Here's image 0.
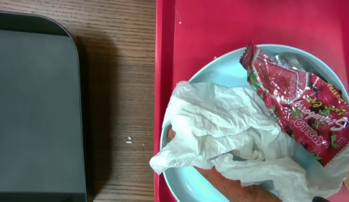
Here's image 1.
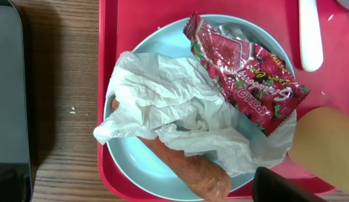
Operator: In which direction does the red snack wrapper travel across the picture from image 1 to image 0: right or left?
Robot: Right.
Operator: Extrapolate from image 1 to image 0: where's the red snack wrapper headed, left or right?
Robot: Right.
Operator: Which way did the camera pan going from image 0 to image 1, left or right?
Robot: Right.
